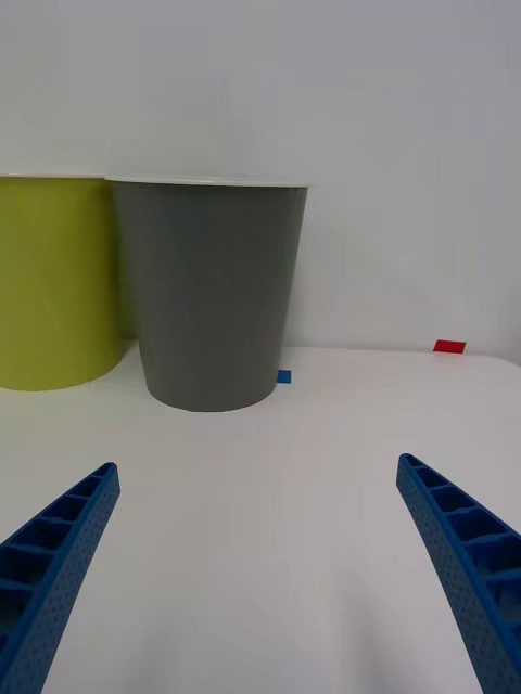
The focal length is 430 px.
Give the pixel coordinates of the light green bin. (53, 282)
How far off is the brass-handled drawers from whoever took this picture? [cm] not in the image
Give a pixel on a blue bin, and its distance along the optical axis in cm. not in frame
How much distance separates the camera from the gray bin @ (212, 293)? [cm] 39.4
